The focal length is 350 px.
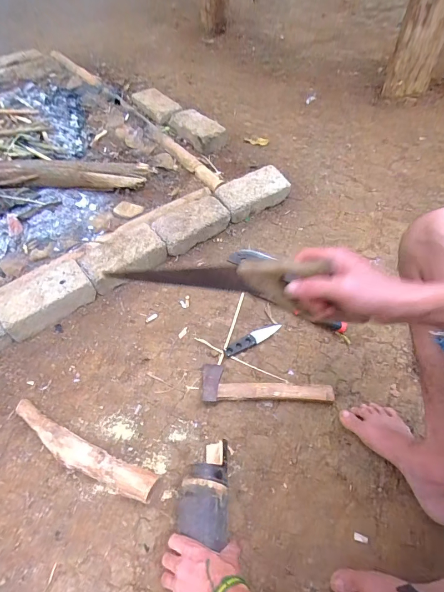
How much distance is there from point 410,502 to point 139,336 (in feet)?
2.076

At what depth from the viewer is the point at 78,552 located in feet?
1.932

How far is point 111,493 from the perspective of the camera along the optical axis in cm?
63.8

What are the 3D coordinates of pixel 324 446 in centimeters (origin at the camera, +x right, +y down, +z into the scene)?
(19.7, 28.9, 66.6)

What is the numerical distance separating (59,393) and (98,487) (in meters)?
0.220

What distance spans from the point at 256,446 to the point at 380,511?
0.235 m

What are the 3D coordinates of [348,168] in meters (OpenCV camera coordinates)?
(0.427, -0.429, 1.167)

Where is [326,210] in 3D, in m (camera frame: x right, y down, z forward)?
(0.314, -0.257, 1.045)

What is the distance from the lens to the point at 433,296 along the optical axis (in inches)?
13.57

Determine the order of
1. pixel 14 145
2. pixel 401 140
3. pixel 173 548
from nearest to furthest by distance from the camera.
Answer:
1. pixel 173 548
2. pixel 14 145
3. pixel 401 140

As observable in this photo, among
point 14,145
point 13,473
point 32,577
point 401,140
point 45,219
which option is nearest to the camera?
point 32,577

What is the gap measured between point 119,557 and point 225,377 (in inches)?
14.24

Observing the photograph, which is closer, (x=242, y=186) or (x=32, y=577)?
(x=32, y=577)

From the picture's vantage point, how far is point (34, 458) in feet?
2.244

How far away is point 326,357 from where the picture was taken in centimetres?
77.2

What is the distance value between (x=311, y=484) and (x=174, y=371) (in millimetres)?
349

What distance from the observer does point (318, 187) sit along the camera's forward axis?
1.101 m

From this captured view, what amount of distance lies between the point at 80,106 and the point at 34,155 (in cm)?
40.0

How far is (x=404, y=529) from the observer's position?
1.925 ft

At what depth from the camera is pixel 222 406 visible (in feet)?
2.357

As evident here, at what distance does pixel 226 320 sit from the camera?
2.775ft

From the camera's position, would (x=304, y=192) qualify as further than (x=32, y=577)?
Yes

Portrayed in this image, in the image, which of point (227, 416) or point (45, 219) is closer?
point (227, 416)
